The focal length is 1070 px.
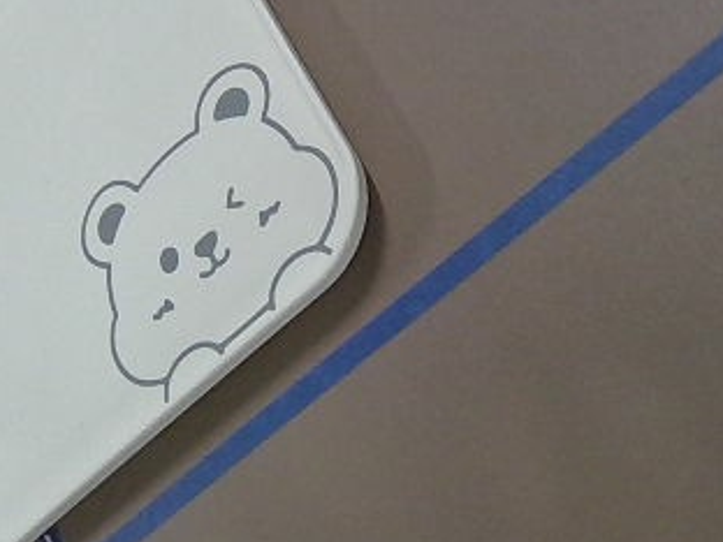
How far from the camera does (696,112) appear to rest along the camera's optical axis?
0.305m

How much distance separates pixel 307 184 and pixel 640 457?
0.502ft

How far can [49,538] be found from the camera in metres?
0.413

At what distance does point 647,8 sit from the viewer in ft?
1.054

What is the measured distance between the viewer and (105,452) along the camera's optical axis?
403mm

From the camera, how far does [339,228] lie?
1.187 ft

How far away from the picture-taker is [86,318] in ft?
1.400

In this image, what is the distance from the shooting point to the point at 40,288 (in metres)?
0.447

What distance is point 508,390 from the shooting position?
0.318 m

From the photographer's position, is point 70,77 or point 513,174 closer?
point 513,174

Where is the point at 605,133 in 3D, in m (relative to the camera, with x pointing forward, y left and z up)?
(0.320, -0.073, 0.041)

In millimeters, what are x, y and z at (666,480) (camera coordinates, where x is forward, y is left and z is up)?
(285, -83, -57)

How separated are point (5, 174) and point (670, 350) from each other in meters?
0.310

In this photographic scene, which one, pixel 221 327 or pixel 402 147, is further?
pixel 221 327

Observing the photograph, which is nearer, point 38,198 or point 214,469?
point 214,469

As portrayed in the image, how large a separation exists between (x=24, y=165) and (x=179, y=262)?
0.365 feet

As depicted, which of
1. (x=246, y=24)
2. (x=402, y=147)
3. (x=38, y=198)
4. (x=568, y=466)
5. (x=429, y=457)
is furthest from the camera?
(x=38, y=198)

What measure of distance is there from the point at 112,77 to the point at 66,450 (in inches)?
6.06

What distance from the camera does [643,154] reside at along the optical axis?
0.311 m

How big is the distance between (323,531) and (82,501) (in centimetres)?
11.4

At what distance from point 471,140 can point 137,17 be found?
17.6cm

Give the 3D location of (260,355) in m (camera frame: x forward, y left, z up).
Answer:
(0.374, 0.035, -0.030)

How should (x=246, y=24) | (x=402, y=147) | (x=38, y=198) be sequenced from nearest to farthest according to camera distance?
(x=402, y=147), (x=246, y=24), (x=38, y=198)
